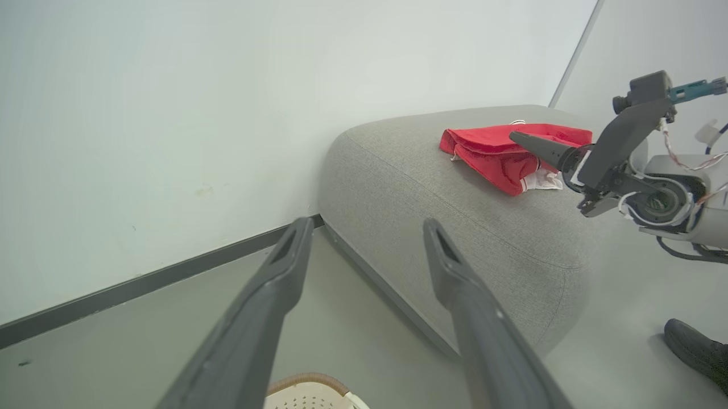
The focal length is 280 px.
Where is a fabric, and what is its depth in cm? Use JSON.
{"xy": [393, 183], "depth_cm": 52.0}
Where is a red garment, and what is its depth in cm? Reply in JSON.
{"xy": [501, 161], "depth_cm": 44.8}
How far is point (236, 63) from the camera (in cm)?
47.7
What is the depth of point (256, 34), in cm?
47.1
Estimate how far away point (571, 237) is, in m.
0.41
